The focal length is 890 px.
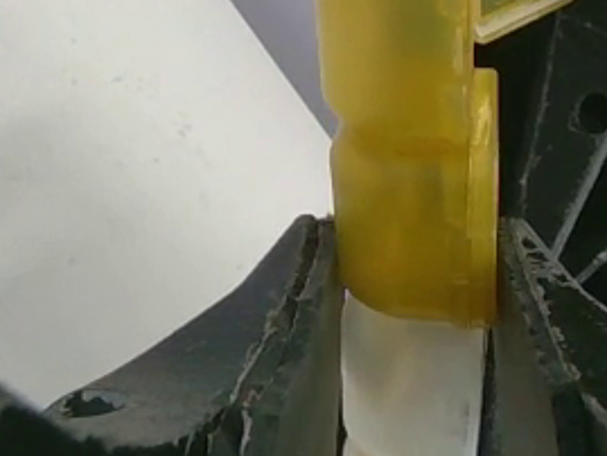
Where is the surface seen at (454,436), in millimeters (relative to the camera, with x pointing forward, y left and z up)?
(152, -26, -35)

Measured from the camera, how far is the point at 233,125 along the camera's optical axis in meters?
0.560

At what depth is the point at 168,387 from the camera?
0.081 metres

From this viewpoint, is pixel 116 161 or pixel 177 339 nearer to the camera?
pixel 177 339

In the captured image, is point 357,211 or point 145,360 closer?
point 145,360

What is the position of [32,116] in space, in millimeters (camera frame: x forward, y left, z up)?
(412, 120, 51)

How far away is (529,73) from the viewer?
0.574 ft

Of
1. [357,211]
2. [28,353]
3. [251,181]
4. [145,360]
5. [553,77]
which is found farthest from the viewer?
[251,181]

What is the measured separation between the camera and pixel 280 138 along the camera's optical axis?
604 millimetres

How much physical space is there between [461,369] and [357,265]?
0.027 m

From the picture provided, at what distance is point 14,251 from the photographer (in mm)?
362

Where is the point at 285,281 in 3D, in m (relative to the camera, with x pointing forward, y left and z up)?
(0.112, 0.002, -0.006)

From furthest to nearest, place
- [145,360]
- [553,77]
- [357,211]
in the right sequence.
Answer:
[553,77], [357,211], [145,360]

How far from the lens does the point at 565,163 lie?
173 mm

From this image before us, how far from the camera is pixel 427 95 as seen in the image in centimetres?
11.3

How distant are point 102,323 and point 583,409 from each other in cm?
32.5

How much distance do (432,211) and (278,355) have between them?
1.65 inches

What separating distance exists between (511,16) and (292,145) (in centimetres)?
48.0

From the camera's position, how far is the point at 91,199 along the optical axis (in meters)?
0.414

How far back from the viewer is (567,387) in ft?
0.253

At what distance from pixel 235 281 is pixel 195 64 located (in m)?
0.161

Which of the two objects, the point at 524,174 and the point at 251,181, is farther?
the point at 251,181

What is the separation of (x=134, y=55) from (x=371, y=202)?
0.412 meters
